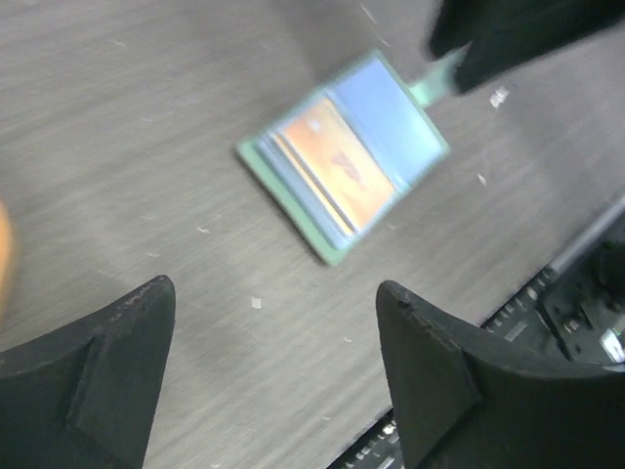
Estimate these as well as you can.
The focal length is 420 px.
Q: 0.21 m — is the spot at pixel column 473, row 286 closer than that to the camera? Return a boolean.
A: false
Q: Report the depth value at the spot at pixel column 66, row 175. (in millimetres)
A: around 233 mm
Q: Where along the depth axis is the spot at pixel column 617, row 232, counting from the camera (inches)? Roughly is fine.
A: around 17 in
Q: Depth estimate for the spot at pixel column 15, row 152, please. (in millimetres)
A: around 223 mm
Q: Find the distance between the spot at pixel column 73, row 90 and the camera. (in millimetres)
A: around 243 mm
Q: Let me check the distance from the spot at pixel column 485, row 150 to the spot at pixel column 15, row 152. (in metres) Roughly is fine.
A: around 0.36 m
